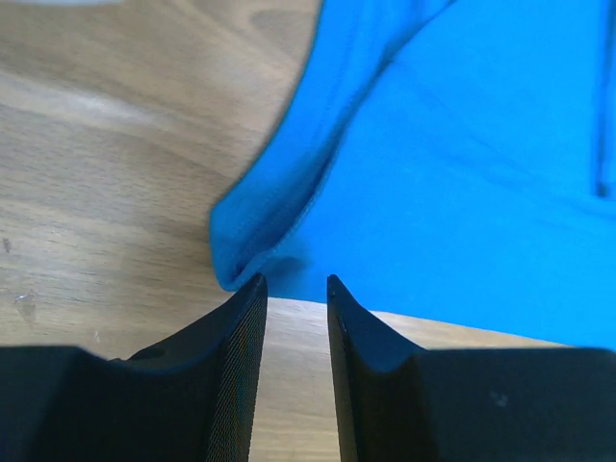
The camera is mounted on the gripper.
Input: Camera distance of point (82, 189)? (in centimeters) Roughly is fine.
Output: 14
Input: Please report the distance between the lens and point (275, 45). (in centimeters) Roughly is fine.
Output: 14
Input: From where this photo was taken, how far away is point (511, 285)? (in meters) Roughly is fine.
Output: 0.22
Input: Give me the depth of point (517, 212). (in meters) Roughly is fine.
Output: 0.21
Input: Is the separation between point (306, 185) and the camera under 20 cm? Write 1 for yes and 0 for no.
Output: 1
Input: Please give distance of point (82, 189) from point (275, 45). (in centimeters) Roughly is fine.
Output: 9
